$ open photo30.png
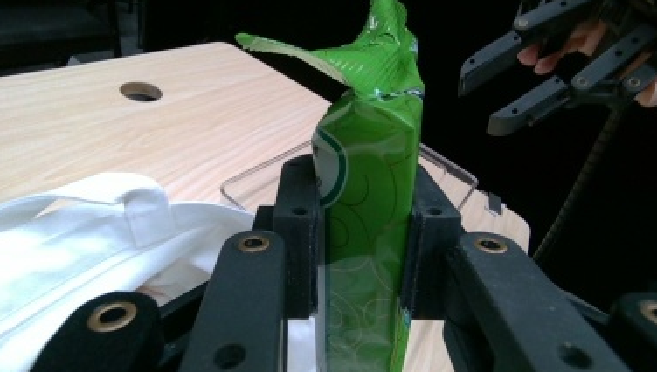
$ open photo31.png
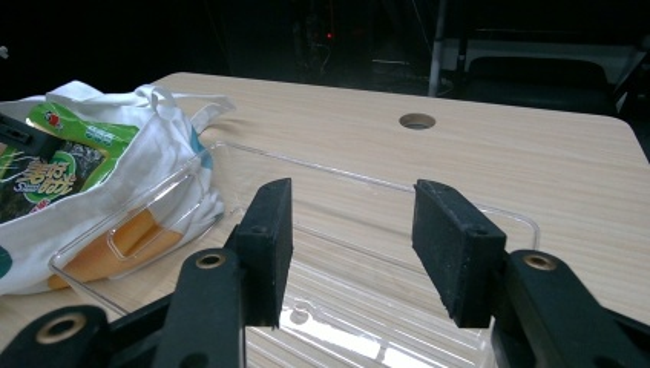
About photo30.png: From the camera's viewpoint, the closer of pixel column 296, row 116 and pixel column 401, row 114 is pixel column 401, row 114.
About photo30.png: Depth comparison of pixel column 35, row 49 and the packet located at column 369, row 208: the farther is pixel column 35, row 49.
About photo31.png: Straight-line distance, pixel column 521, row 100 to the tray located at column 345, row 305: 922 mm.
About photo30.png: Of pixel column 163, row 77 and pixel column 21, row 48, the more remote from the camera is pixel column 21, row 48.
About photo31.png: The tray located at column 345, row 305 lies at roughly 248 mm from the camera.
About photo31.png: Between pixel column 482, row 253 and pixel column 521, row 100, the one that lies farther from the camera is pixel column 521, row 100.
